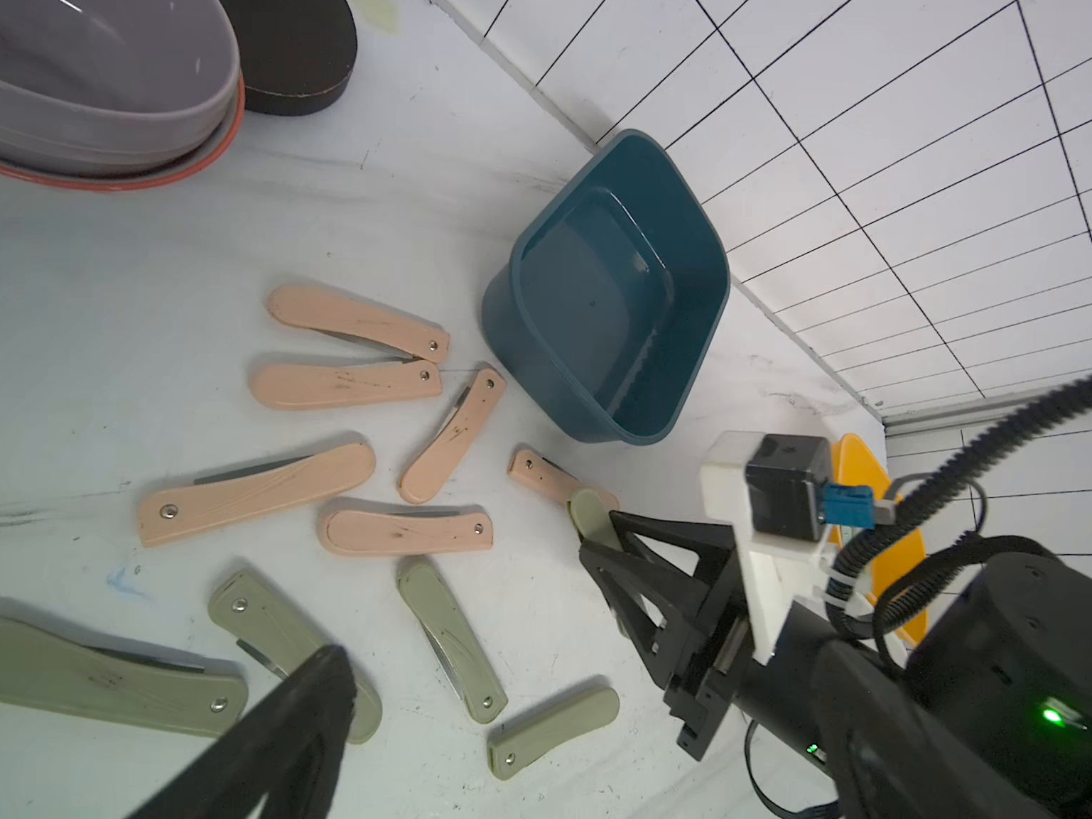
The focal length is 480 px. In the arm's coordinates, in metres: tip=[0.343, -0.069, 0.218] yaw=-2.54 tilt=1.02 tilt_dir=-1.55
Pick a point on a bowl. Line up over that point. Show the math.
Bowl: pixel (72, 68)
Spot straight below the gripper: (304, 605)
Gap right in the picture ~ -0.127 m
Gap up in the picture ~ 0.201 m
Picture right, in the arm's axes = (cos(yaw), sin(yaw)) = (cos(-2.54), sin(-2.54)) = (-0.824, -0.566)
Picture up, in the arm's axes = (-sin(yaw), cos(yaw)) = (0.566, -0.824)
Move = gap right * picture right + gap up * picture up = -0.127 * (-0.824, -0.566) + 0.201 * (0.566, -0.824) = (0.218, -0.094) m
New position = tip + move = (0.343, -0.069) + (0.218, -0.094) = (0.561, -0.163) m
Distance to move = sqrt(0.218**2 + (-0.094)**2) = 0.237 m
Lined up to begin with (within 0.02 m)? 0.237 >= 0.02, so no
